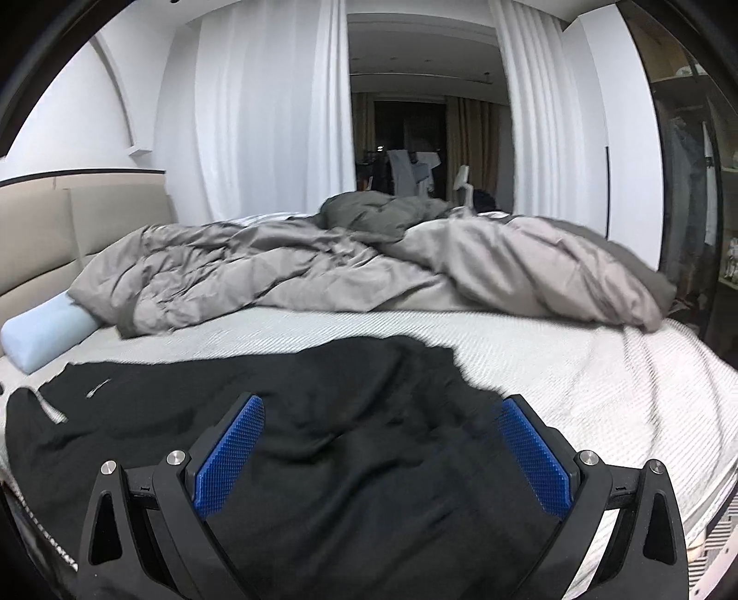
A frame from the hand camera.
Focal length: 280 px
Distance of the point at (340, 81) from the lens? (in cm) Answer: 131.9 cm
Estimate the distance between the camera and the point at (606, 404). (in cm) Answer: 25.9 cm
What depth does the camera see the point at (570, 464) at? (in cm) Answer: 6.0 cm
Which is nearer in depth, the point at (255, 258) or the point at (213, 101)? Answer: the point at (255, 258)
